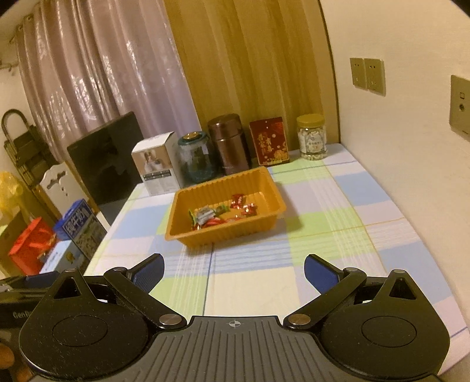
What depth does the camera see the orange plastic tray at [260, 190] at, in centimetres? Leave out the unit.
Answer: 63.7
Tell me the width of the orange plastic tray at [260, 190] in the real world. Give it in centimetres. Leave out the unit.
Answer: 27.7
